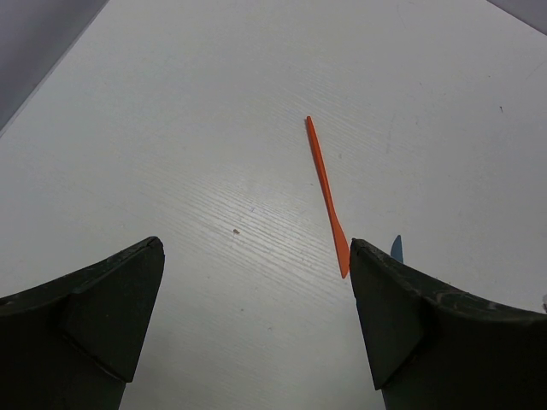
Measure the straight-line distance from point 31,158 to point 469,24. Use mm. A rough figure will do.
592 mm
Estimate the real-world distance between point 18,218 and point 347,187. Use mm. A rough figure will do.
338 mm
Please report the distance between the lens and point 326,131. Use mm. A rough figure will do.
398 mm
What's the distance from my viewpoint to point 31,158 in mm? A rough figure will do.
329 mm
What distance separates point 347,187 from the camera in mm? A rough figure will do.
386 mm
